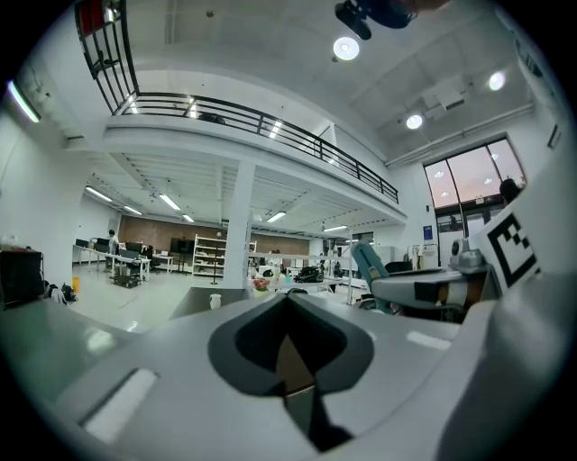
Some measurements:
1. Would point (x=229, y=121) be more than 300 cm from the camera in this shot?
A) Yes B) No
B
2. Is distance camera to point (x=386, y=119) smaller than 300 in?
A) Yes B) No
A
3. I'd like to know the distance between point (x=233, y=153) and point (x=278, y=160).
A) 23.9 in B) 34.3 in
A
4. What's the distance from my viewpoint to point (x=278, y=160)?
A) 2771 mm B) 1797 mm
B
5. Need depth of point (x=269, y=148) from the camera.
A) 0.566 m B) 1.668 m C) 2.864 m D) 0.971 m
B
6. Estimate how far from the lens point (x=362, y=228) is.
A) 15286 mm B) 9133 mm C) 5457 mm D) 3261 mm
C
